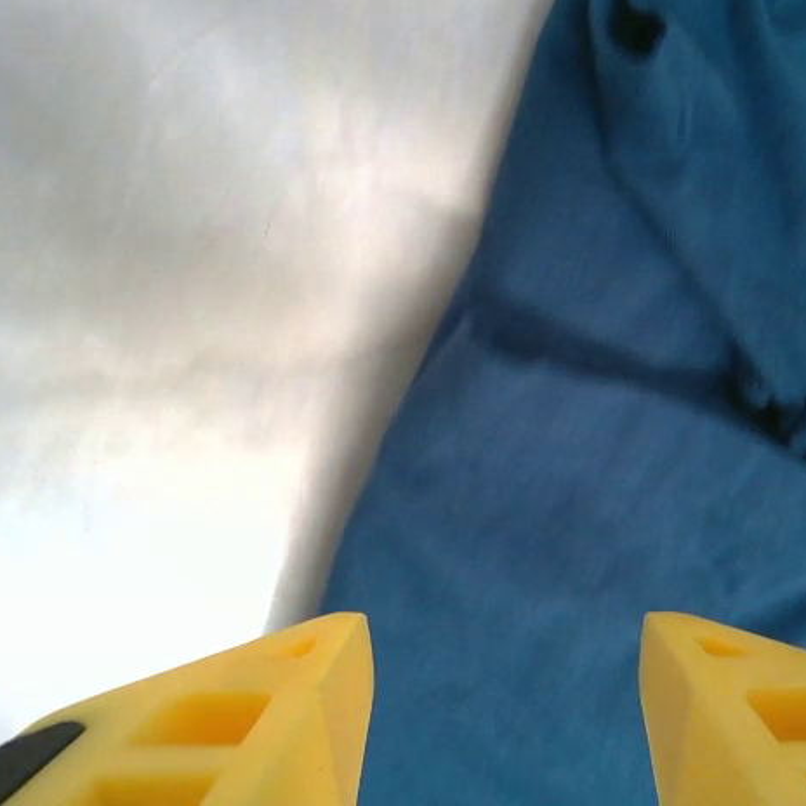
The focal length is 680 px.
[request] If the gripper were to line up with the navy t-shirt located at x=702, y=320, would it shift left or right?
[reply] Right
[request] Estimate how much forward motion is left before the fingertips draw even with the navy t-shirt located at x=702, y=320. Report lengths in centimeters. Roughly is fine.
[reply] Approximately 10 cm
